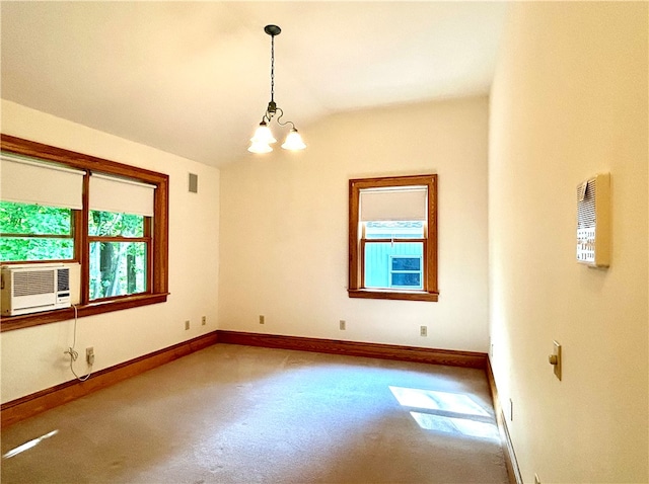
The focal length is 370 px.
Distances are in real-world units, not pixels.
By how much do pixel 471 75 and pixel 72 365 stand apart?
456 centimetres

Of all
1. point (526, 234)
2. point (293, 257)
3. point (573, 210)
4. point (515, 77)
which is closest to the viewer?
point (573, 210)

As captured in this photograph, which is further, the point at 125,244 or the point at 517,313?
the point at 125,244

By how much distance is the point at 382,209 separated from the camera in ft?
15.1

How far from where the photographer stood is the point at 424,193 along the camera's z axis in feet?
14.6

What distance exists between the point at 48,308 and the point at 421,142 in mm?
4055

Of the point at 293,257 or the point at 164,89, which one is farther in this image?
the point at 293,257

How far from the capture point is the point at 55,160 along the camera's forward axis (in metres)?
3.18

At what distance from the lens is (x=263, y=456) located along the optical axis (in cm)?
242

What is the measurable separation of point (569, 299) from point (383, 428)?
208 cm

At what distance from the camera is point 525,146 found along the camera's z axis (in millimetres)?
1877

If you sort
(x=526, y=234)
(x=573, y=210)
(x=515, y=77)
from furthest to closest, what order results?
(x=515, y=77) > (x=526, y=234) > (x=573, y=210)

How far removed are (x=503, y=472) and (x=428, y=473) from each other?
0.46m

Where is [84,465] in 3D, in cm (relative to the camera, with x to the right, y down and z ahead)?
(-148, 138, 231)

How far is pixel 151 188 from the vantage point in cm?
425

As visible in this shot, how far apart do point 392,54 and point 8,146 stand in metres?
3.11

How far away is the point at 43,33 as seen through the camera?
238cm

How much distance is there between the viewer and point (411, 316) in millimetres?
4469

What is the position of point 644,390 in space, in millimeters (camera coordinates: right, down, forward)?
(575, 267, 672)

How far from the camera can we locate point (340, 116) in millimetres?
4738

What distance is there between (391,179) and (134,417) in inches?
138

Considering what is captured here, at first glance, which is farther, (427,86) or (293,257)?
(293,257)

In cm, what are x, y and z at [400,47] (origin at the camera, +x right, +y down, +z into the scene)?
(62, -161, 308)
